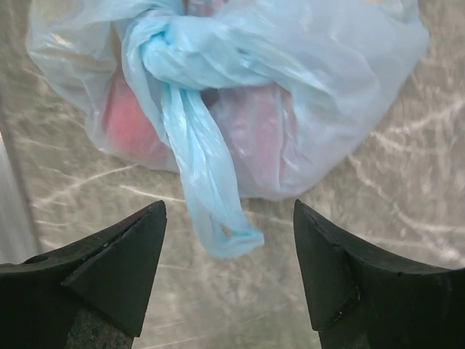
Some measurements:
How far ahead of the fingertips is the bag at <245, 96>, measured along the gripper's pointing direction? around 58 mm
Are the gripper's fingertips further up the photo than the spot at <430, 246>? yes
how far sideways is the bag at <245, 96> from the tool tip right 9 mm
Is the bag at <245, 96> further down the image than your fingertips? no
